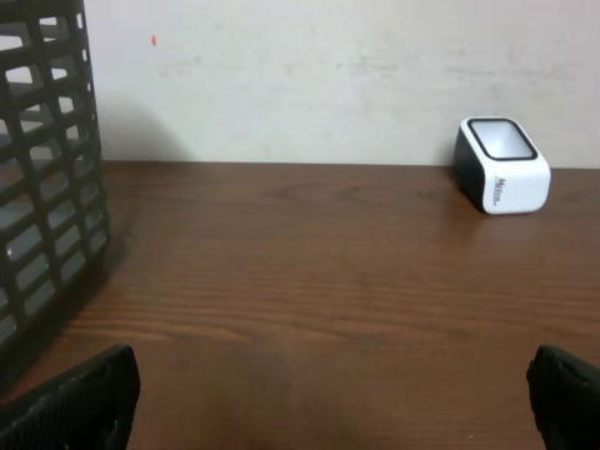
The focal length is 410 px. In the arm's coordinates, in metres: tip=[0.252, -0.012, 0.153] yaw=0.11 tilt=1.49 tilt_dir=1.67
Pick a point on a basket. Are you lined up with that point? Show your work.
Basket: pixel (18, 214)
Going straight down, the gripper lands: below the picture
Offset right in the picture ≈ -0.199 m
Offset up in the picture ≈ 0.164 m
Picture right, in the arm's axes = (cos(yaw), sin(yaw)) = (cos(0.11), sin(0.11)) = (0.994, 0.110)
Picture up, in the arm's axes = (-sin(yaw), cos(yaw)) = (-0.110, 0.994)
Move = offset right × picture right + offset up × picture up = -0.199 × (0.994, 0.110) + 0.164 × (-0.110, 0.994) = (-0.216, 0.141) m
Target = tip + move = (0.252, -0.012) + (-0.216, 0.141) = (0.036, 0.129) m
Distance to move = √((-0.216)² + 0.141²) = 0.258 m
Lined up (within 0.02 m)? 0.258 ≥ 0.02, so no
